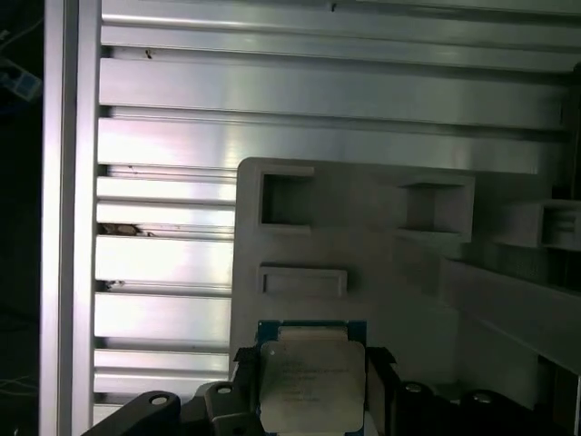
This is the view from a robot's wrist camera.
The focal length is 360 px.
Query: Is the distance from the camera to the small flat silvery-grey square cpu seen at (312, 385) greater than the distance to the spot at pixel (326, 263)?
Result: no
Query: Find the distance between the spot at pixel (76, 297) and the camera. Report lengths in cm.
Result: approx. 24.6 centimeters
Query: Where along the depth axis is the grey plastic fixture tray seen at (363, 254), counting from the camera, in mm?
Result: approx. 244 millimeters
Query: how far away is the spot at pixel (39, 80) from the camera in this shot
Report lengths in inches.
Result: approx. 40.2 inches
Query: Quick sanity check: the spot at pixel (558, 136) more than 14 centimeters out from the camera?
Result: yes
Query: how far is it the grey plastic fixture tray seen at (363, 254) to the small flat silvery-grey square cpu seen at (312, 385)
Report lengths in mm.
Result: approx. 119 millimeters
